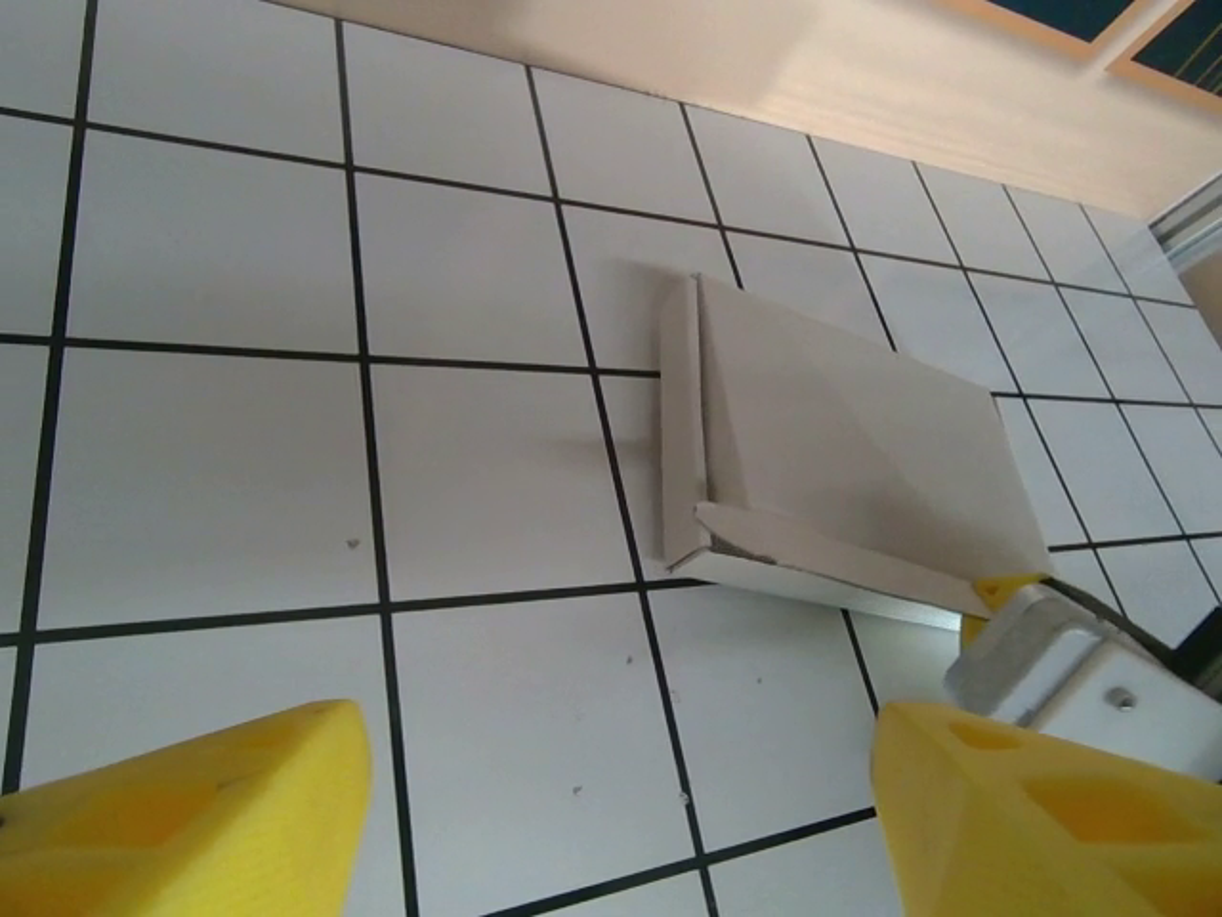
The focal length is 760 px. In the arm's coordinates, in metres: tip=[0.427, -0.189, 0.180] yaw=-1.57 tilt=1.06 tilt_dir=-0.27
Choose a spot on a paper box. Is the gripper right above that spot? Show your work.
Paper box: at (860, 423)
Where the gripper would land: (375, 836)
Error right in the image ≈ 0.185 m
Error up in the image ≈ 0.176 m
Image right, in the arm's axes = (cos(yaw), sin(yaw)) = (cos(-1.57), sin(-1.57)) = (0.001, -1.000)
Image up, in the arm's axes = (-sin(yaw), cos(yaw)) = (1.000, 0.001)
Move = error right * image right + error up * image up = 0.185 * (0.001, -1.000) + 0.176 * (1.000, 0.001) = (0.176, -0.185) m
Target = tip + move = (0.427, -0.189) + (0.176, -0.185) = (0.603, -0.374) m
Distance to move = sqrt(0.176^2 + (-0.185)^2) = 0.255 m
Lined up (within 0.02 m)? 0.255 >= 0.02, so no
